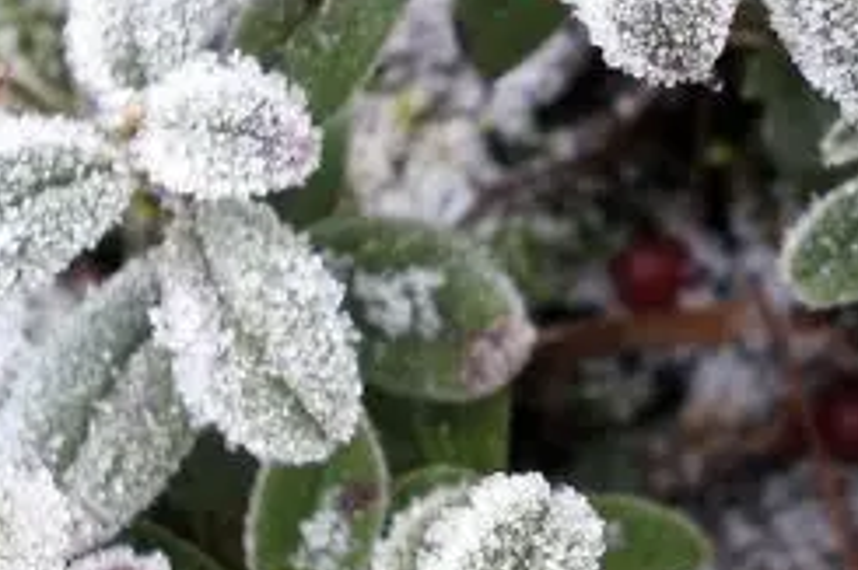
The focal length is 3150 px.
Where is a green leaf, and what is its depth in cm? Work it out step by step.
Location: (429, 309)
Endpoints: (316, 225), (509, 379)
Apparent size = sqrt((509 - 316)**2 + (379 - 225)**2) = 247 px
Real size ~ 1.4 cm
Depth = focal length * real size / apparent size = 3150 * 1.4 / 247 = 17.9 cm
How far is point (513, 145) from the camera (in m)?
0.212
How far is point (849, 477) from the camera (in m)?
0.211
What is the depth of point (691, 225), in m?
0.214
